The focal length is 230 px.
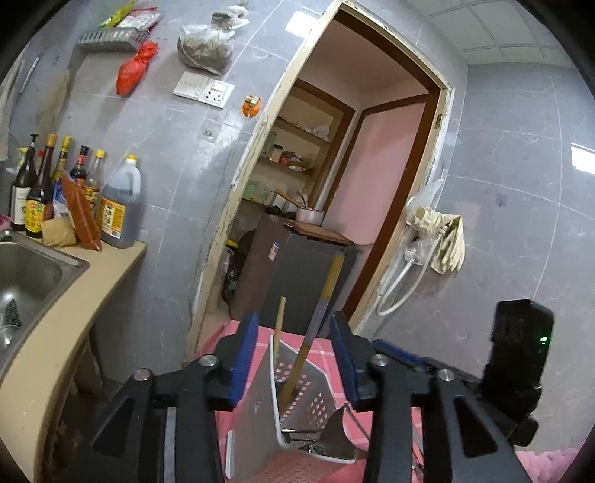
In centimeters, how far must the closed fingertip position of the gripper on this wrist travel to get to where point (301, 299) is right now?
121.3

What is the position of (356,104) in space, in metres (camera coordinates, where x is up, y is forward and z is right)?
(1.486, 1.785, 0.599)

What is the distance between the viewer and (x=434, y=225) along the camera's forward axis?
2.596ft

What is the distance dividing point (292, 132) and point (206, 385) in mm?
2167

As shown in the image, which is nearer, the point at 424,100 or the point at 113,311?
the point at 113,311

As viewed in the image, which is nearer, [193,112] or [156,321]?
[193,112]

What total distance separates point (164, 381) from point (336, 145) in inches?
85.28

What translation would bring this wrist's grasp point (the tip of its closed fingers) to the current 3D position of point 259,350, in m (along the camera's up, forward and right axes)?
(-0.137, 0.274, -0.064)

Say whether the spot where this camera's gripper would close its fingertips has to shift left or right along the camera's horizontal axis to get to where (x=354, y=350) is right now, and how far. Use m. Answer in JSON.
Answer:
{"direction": "right", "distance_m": 0.025}

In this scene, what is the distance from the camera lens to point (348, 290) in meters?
1.369

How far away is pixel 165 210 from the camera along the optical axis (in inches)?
23.56

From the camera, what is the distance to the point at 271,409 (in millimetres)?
130

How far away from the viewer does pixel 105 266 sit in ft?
1.314

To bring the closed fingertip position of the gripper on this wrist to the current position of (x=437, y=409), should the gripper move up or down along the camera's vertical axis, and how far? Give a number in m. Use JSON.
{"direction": "down", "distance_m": 0.017}

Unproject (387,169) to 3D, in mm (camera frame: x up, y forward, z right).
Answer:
(587, 1339, 614)

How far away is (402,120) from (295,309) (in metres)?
1.475

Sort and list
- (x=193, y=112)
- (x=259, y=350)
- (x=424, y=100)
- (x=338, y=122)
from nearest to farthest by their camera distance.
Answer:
1. (x=259, y=350)
2. (x=193, y=112)
3. (x=424, y=100)
4. (x=338, y=122)

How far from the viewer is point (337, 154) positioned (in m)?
1.902

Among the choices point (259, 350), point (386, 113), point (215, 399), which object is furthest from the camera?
point (386, 113)

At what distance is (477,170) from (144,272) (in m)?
1.382

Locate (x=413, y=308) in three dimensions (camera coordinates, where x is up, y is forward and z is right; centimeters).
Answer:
(-22.1, 91.4, 53.4)

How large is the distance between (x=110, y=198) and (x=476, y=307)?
4.053 feet

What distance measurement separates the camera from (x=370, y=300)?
1.006 m

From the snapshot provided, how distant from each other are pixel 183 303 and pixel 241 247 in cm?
106.0

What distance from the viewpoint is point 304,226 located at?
53.25 inches

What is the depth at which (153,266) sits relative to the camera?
0.642 meters
